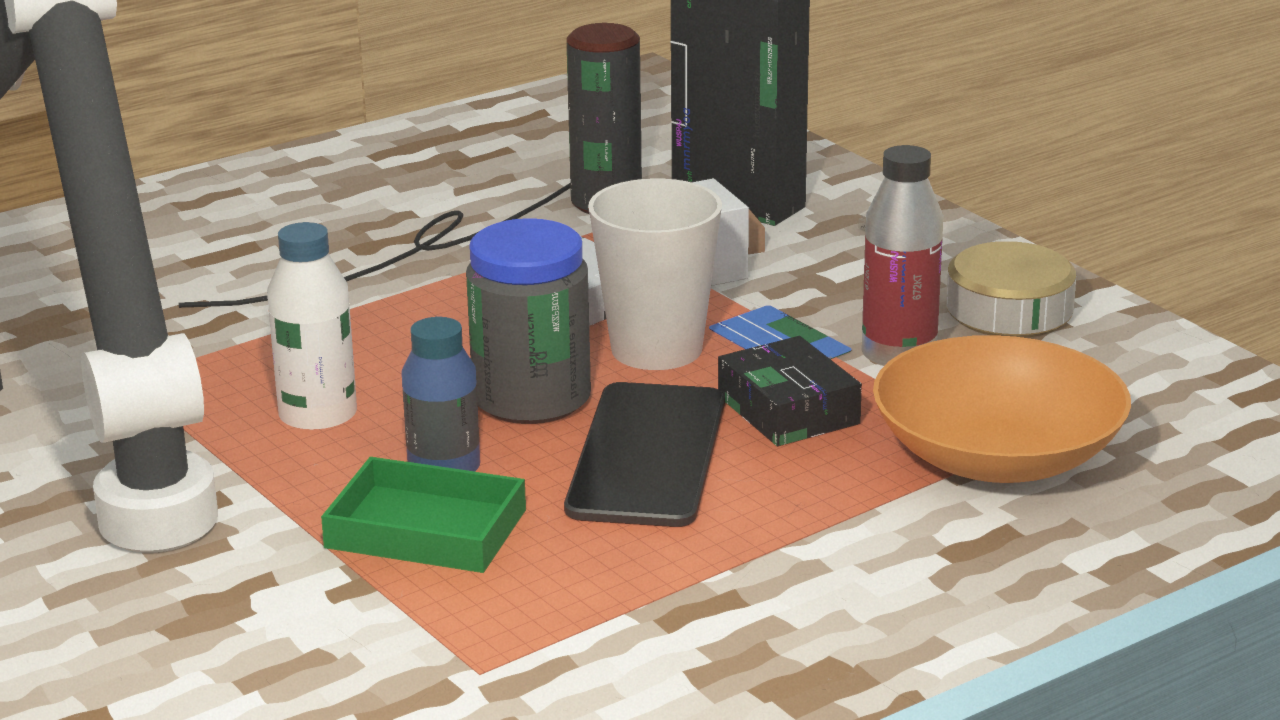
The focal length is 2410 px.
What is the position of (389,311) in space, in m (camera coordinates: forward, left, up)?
(1.636, 0.170, 0.033)

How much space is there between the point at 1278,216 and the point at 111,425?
273.5 centimetres

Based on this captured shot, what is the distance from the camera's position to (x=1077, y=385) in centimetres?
147.7

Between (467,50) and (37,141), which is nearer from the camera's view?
(37,141)

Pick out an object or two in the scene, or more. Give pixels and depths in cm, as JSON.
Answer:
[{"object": "tray", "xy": [424, 514], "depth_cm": 139.3}, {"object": "bowl", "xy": [1001, 406], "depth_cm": 149.1}]

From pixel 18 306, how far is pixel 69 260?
76 millimetres

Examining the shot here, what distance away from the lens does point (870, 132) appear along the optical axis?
159.72 inches

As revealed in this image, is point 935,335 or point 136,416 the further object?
point 935,335

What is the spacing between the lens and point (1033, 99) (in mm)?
4182

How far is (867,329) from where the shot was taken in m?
1.559

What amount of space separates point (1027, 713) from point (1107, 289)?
65.3 cm

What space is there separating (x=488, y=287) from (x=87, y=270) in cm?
24.5

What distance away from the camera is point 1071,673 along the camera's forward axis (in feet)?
3.476

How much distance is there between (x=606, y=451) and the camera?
1.445 meters

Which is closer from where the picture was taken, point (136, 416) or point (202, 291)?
point (136, 416)

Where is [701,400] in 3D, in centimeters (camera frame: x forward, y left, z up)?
(150.0, -3.8, -2.5)

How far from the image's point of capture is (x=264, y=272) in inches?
66.79

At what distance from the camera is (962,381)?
1.497m
